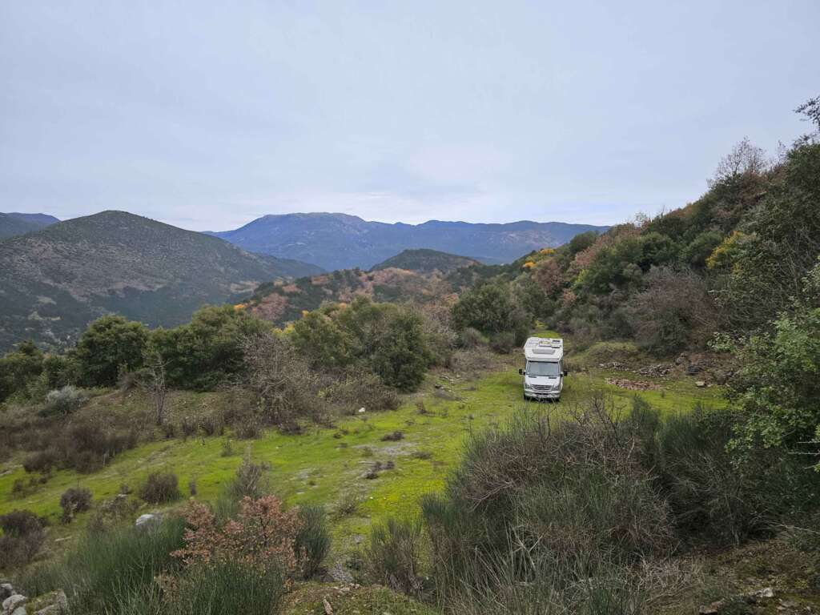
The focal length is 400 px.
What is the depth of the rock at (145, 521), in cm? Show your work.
Edges: (134, 523), (159, 517)
True size ≈ 34.8 cm
Size in the image = sqrt((159 - 134)^2 + (523 - 517)^2) = 26 px
Depth = focal length * true size / size in the image = 400 * 34.8 / 26 = 535.4 cm
